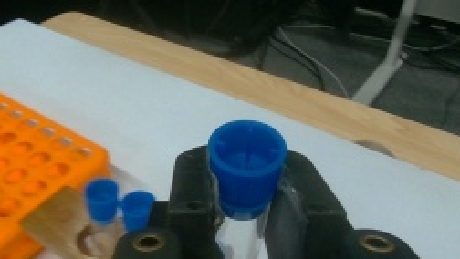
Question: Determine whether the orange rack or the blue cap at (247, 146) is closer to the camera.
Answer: The blue cap.

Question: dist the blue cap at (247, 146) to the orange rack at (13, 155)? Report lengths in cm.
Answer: Around 28.5 cm.

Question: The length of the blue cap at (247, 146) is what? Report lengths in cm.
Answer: Around 1.9 cm.

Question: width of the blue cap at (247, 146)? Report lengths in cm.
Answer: Around 1.3 cm.

